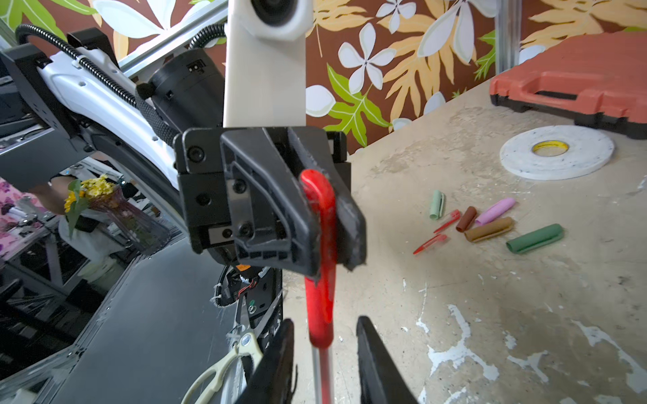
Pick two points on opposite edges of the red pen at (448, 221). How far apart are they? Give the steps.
Real size ≈ 4.5 cm
Edges: (438, 232), (459, 211)
Size in pixels = √((459 − 438)² + (232 − 211)²) = 30 px
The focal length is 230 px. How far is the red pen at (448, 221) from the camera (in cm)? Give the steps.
Depth = focal length × real size / size in pixels = 230 × 4.5 / 30 = 34.5 cm
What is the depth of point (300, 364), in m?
0.291
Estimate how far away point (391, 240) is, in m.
0.367
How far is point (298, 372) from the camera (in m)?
0.284
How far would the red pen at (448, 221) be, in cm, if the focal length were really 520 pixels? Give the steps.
Depth = focal length × real size / size in pixels = 520 × 4.5 / 30 = 78.0 cm
